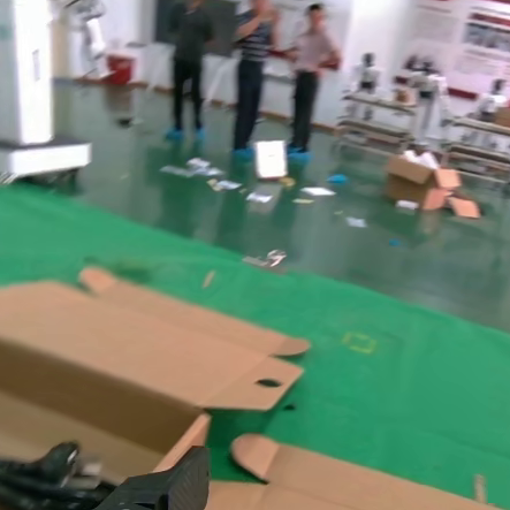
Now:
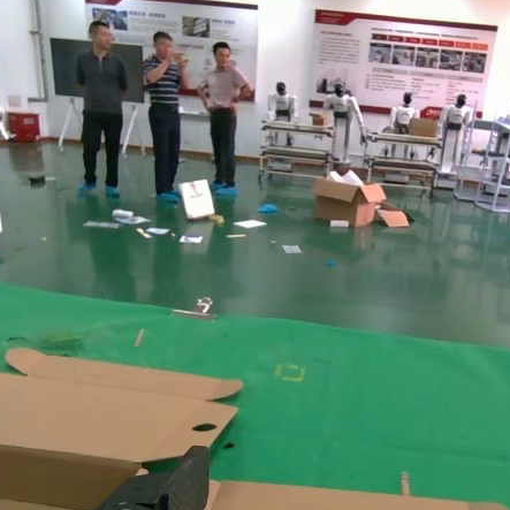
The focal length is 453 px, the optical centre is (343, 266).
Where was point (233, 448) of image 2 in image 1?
[294, 411]
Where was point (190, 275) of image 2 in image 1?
[253, 233]
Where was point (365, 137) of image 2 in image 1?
[446, 120]
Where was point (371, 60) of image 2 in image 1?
[466, 40]
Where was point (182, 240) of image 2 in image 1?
[250, 197]
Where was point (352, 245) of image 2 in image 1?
[416, 228]
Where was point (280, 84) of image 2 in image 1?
[368, 55]
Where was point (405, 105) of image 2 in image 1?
[494, 92]
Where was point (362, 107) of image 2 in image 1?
[448, 89]
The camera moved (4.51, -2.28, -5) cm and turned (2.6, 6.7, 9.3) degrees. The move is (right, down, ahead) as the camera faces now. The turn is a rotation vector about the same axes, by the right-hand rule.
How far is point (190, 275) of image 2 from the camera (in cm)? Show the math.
Same point in image 1: (253, 233)
Lens distortion: small
Without the rotation = (253, 233) rotated by (-2.6, -6.7, -9.3) degrees = (194, 273)
Shift in x = 194 - 190 = 4 px, too small to triangulate
Estimated depth: about 295.0 cm
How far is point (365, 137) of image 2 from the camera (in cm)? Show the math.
Same point in image 1: (446, 120)
Lens distortion: small
Without the rotation = (446, 120) rotated by (-2.6, -6.7, -9.3) degrees = (368, 134)
Shift in x = 368 - 365 = 3 px, too small to triangulate
Estimated depth: about 545.3 cm
